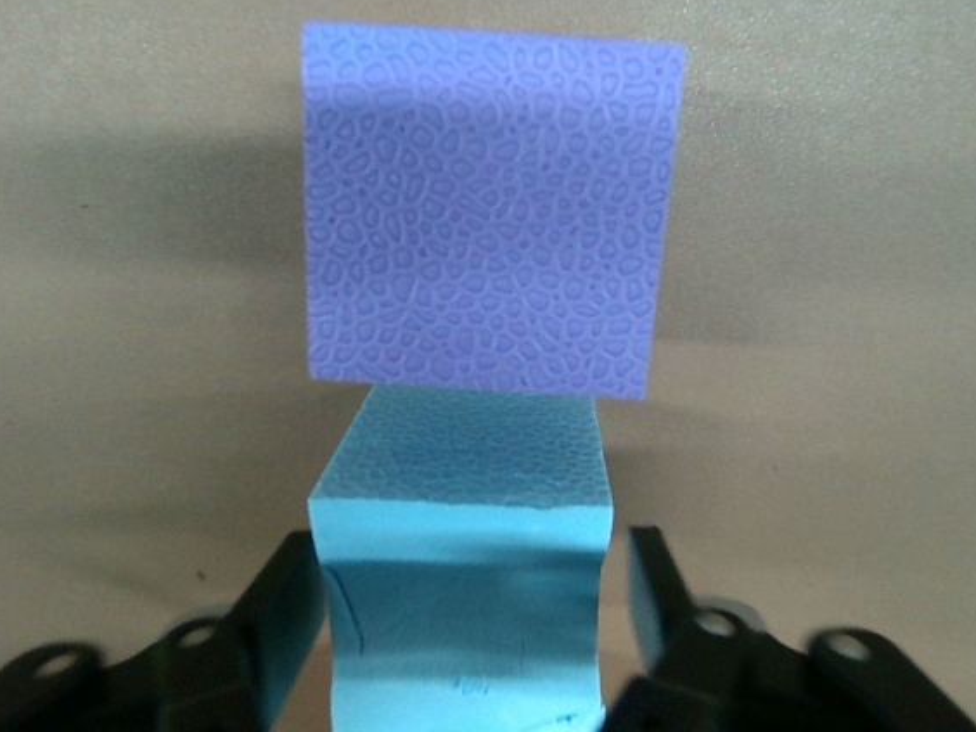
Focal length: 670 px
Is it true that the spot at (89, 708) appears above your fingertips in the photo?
no
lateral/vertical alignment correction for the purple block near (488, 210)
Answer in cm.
0.5cm to the right, then 8.3cm up
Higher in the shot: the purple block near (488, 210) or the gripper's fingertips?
the purple block near (488, 210)
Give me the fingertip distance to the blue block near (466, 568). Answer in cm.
4.8cm
